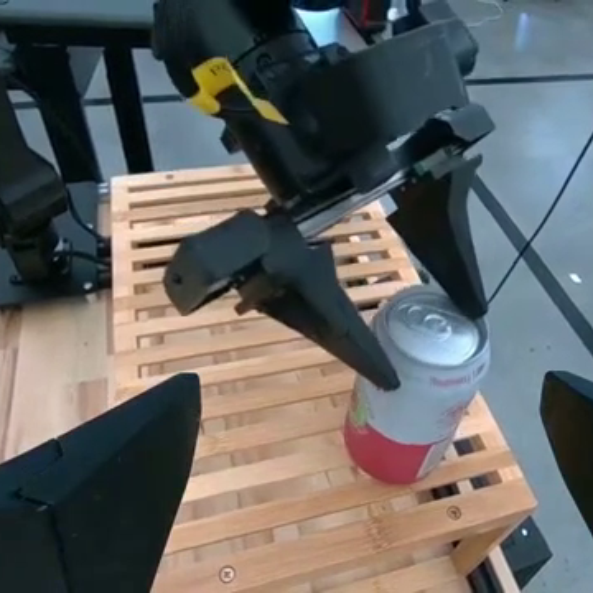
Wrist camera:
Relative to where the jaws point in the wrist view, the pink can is 9.1 cm down.
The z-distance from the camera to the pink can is 27.4 cm.
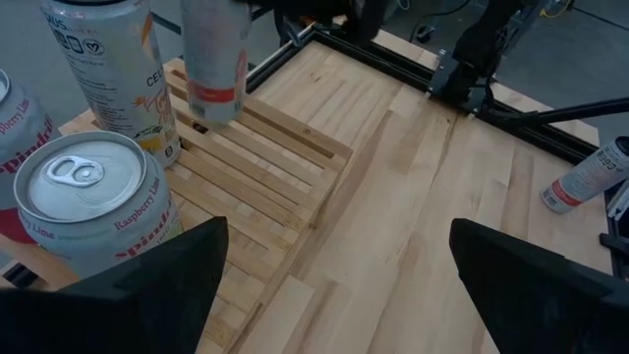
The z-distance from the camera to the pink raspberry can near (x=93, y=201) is 14.4 cm.
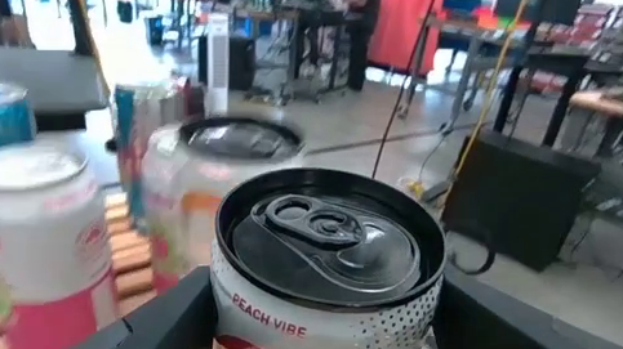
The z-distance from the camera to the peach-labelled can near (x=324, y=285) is 8.7 cm.
